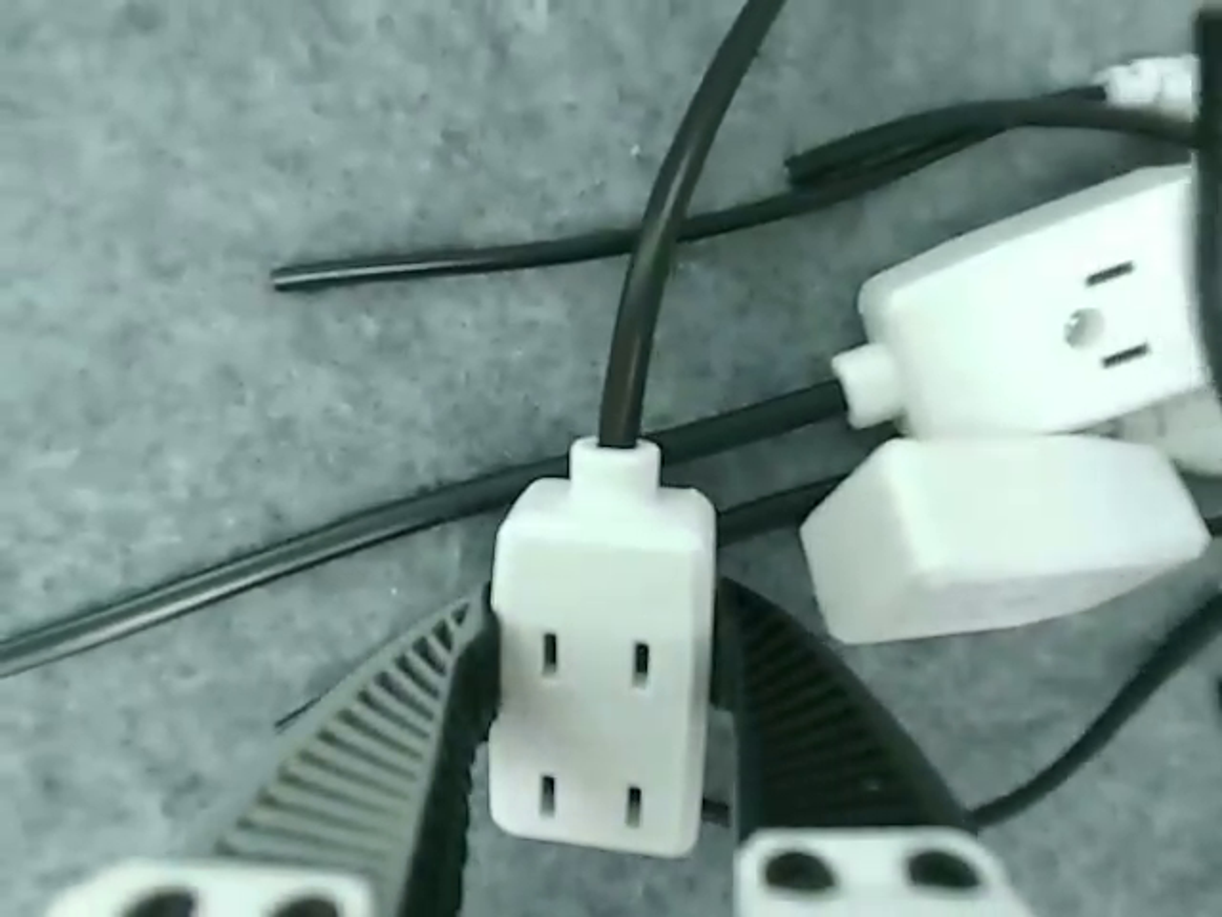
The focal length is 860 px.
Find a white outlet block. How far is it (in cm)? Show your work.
Pixel: (602, 696)
Edge pixels: (500, 640), (710, 652)
Size in pixels = √((710 - 500)² + (652 - 640)²) = 210 px
Actual size ≈ 2.7 cm
Distance = focal length · actual size / size in pixels = 860 · 2.7 / 210 = 11.1 cm
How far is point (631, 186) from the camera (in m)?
0.109
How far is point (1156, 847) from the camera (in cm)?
14.9
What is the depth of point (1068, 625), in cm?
13.3
